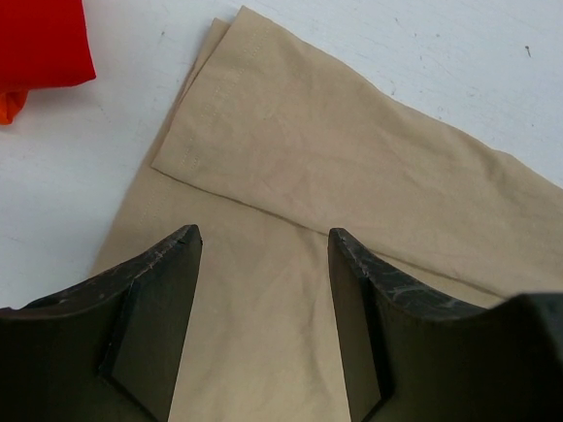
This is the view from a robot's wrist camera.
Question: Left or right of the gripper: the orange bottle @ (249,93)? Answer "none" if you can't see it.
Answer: none

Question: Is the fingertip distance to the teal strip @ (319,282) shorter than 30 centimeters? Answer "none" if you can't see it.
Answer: none

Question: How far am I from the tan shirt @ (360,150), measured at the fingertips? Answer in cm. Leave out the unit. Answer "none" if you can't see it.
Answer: 15

